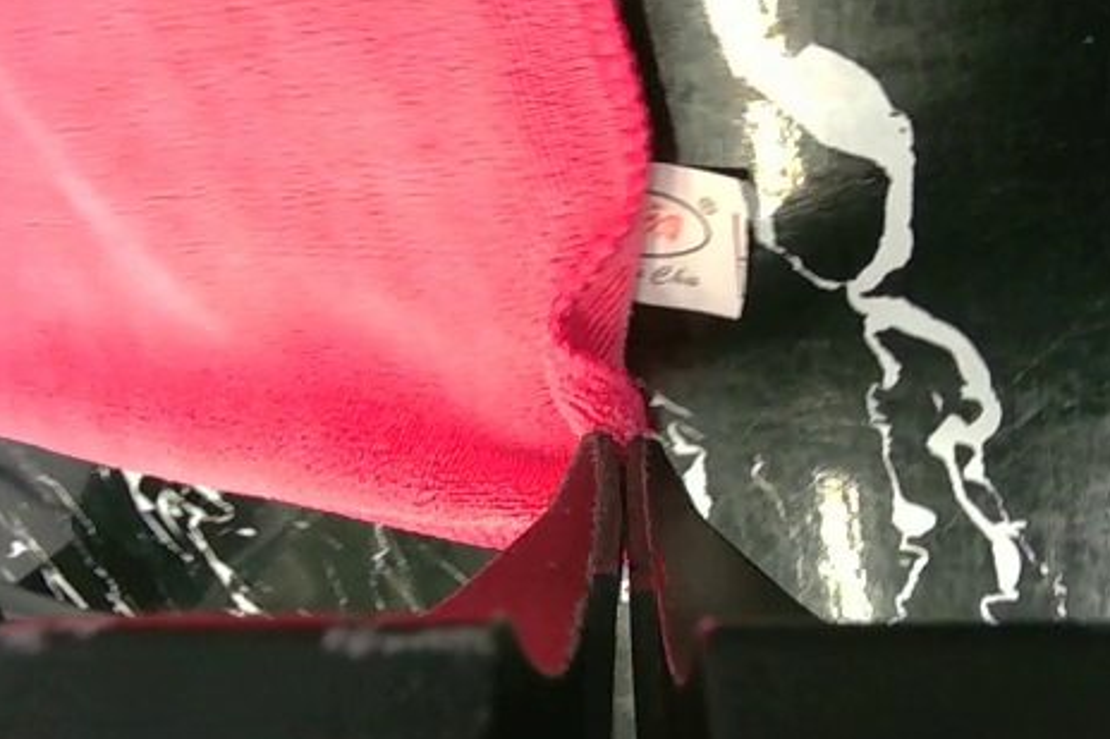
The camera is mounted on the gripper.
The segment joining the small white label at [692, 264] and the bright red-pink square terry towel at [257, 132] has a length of 0.086 m.
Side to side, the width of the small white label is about 0.016 m.
